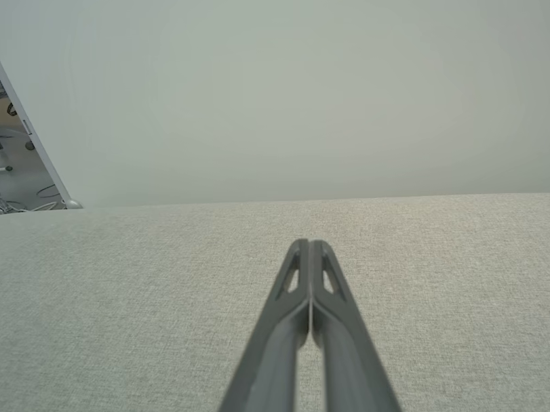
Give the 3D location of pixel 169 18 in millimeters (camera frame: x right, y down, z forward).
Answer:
(-182, -323, 594)

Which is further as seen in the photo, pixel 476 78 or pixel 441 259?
pixel 476 78

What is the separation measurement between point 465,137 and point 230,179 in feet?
1.52

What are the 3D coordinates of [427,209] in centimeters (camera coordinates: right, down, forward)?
(18.9, 0.4, 40.2)

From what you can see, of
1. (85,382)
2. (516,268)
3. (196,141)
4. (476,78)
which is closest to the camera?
(85,382)

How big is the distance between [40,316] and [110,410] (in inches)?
5.73

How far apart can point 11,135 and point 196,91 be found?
2.69 metres

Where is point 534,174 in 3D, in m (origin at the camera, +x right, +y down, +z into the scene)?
(0.458, -0.056, 0.553)

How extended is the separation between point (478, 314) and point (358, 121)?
42.3 centimetres

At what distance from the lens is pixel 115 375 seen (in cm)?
24.8

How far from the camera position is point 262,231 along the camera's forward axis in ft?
1.29

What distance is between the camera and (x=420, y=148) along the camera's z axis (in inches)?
23.12

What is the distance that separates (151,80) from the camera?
2.181ft

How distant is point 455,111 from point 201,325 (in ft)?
1.70

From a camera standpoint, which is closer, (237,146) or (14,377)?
(14,377)

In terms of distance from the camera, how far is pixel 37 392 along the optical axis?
0.808 feet

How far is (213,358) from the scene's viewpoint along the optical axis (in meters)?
0.25

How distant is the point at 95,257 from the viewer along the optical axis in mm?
393

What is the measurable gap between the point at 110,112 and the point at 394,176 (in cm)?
60.1

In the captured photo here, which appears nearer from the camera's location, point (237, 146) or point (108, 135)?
point (237, 146)

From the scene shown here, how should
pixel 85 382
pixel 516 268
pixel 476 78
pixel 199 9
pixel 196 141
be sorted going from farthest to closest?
pixel 196 141 → pixel 199 9 → pixel 476 78 → pixel 516 268 → pixel 85 382

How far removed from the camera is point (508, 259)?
295 millimetres

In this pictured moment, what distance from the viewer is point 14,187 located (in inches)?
76.53
